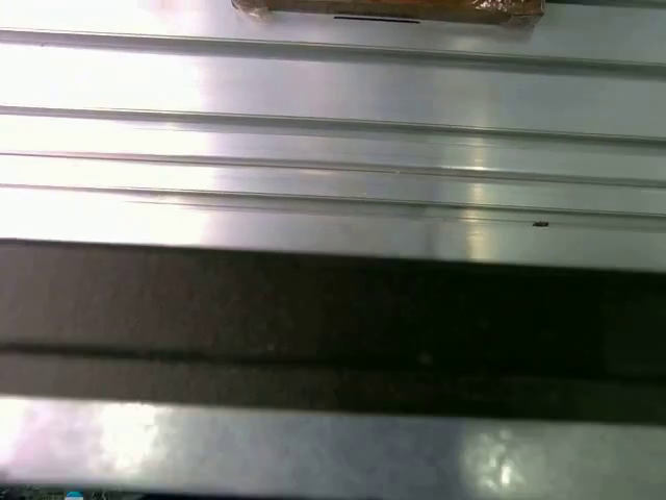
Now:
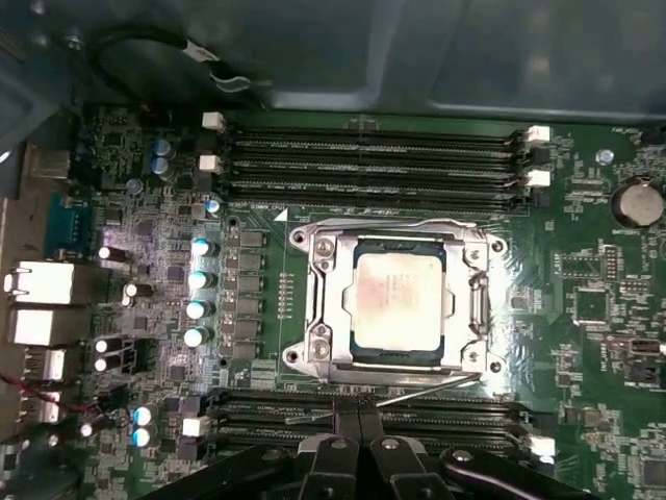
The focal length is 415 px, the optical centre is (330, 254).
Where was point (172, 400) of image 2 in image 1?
out of view
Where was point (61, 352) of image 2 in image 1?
out of view
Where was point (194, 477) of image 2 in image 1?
on the gripper
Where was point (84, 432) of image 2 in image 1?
out of view
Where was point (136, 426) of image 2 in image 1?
out of view
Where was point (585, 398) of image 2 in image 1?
out of view
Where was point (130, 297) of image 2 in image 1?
out of view
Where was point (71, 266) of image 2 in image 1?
out of view
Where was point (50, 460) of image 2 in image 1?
out of view
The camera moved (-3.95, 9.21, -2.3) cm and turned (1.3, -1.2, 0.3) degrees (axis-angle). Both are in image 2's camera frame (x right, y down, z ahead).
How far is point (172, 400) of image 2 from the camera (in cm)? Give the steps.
Same point in image 1: out of view, so can't triangulate
Depth: about 19.0 cm
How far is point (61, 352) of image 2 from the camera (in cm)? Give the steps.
Same point in image 1: out of view, so can't triangulate
Depth: about 17.8 cm
